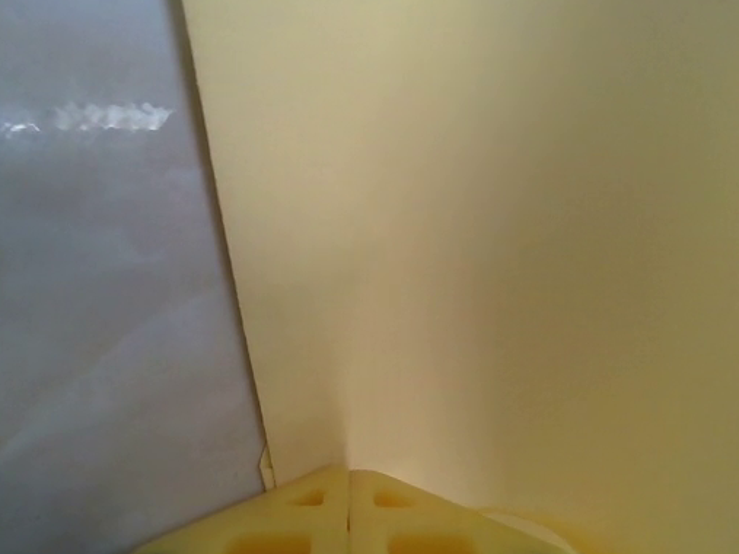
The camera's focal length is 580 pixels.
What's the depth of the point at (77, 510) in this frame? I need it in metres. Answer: 0.059 metres.
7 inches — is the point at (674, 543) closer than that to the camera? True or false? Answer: True.
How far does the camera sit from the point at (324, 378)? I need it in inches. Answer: 3.1 inches.
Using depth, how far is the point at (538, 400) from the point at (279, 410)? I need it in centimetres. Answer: 4.3 centimetres.
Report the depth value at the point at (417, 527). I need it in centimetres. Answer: 7.1 centimetres.
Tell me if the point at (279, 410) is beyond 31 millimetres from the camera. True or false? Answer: True.
